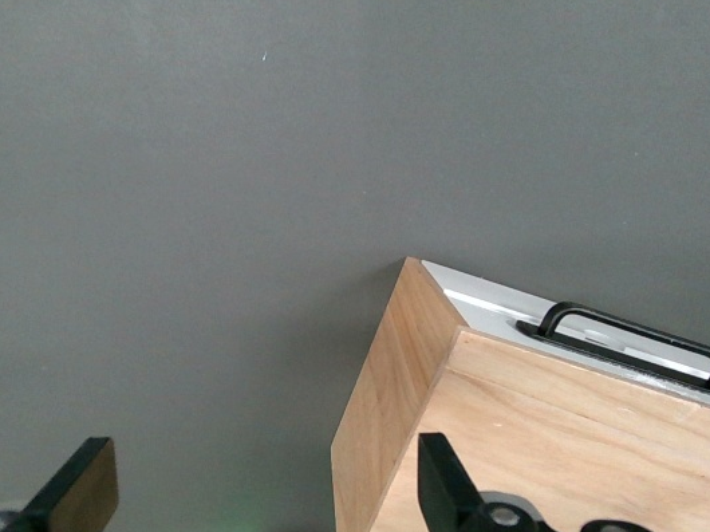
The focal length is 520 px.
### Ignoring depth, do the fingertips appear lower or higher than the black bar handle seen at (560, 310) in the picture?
lower

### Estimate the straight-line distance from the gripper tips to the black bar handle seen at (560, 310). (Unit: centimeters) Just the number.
33.1

